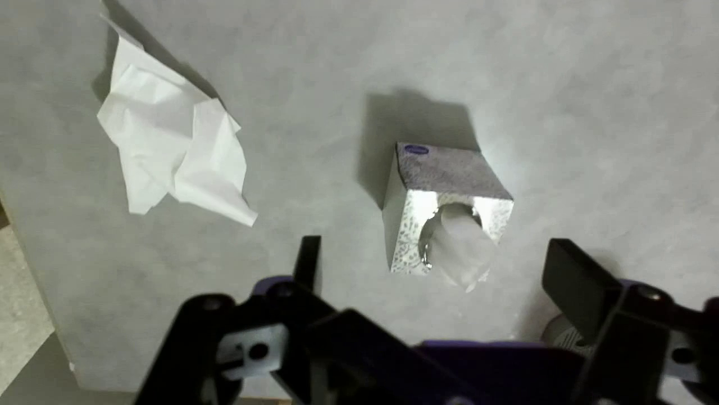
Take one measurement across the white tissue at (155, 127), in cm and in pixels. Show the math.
Physical size ≈ 14.5 cm
Edges: (109, 136), (228, 114)
Apparent size = √((228 − 109)² + (136 − 114)²) = 121 px
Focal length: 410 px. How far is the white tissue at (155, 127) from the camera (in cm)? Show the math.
Depth = focal length × physical size / apparent size = 410 × 14.5 / 121 = 49.1 cm
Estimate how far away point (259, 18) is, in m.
0.465
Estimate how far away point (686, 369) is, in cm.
11.5
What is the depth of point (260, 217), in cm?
60.2
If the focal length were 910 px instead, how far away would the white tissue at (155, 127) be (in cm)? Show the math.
Depth = focal length × physical size / apparent size = 910 × 14.5 / 121 = 109.0 cm
